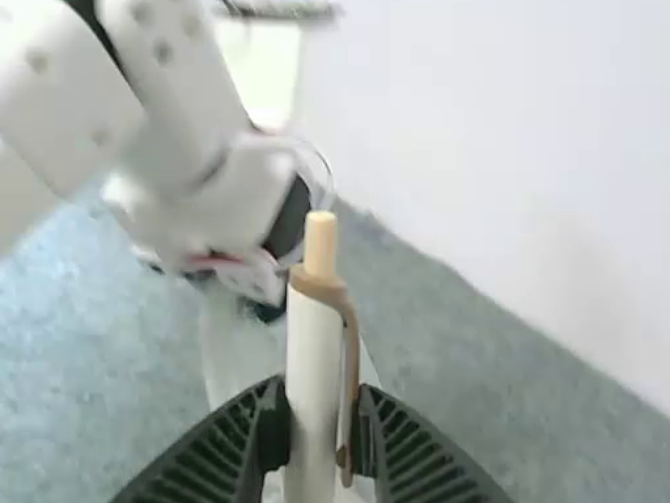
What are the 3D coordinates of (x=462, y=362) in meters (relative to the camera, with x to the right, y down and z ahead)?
(0.104, 0.090, 0.473)

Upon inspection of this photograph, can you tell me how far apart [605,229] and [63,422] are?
1.357 ft

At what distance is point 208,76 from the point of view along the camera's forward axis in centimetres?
18.0

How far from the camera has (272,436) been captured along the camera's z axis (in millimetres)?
113

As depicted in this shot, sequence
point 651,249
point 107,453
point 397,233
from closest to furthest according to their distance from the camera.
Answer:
point 107,453
point 651,249
point 397,233

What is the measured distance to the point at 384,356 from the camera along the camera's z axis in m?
0.469

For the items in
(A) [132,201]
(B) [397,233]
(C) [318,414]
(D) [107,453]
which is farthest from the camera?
(B) [397,233]

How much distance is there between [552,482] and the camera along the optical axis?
392mm

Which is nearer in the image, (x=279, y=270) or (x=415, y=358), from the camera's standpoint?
(x=279, y=270)

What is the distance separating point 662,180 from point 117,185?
1.202ft

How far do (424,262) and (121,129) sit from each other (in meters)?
0.438

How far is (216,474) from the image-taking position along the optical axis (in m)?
0.092

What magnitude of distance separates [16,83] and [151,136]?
5.1 centimetres

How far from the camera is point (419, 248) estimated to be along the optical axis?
59.7 centimetres

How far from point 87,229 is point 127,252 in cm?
5.0

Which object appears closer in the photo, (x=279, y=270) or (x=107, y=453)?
(x=279, y=270)

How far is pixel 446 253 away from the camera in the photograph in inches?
22.65

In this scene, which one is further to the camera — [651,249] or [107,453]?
[651,249]

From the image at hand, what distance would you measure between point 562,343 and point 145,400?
13.57 inches

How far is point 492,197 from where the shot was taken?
51.6 cm

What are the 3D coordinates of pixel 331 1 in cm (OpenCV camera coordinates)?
(-0.3, -24.0, 58.2)

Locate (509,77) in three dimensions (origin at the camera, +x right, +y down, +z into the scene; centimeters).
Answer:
(13.9, -13.8, 47.2)

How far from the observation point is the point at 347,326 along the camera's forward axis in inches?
4.62
